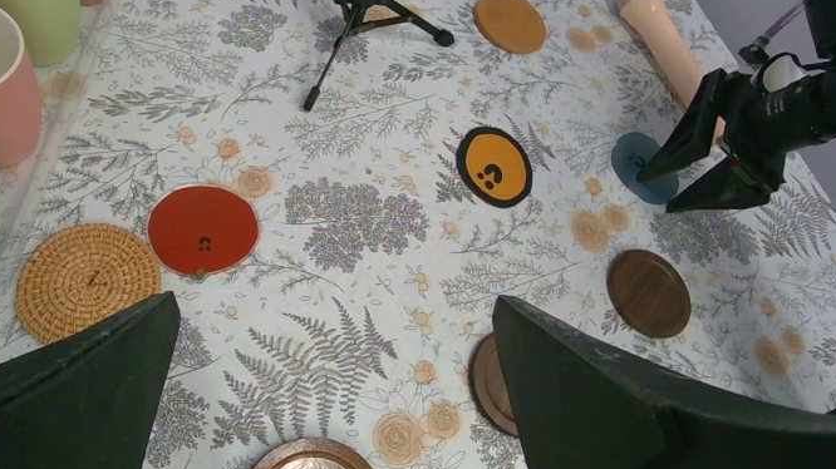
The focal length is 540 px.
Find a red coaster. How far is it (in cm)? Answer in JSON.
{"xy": [203, 220], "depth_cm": 43.6}
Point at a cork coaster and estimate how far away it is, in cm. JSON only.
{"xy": [93, 271], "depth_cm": 39.7}
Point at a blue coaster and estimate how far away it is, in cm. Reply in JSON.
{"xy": [637, 148], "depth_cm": 60.2}
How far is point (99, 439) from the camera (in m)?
0.101
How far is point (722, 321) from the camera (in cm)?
53.5
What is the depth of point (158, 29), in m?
0.501
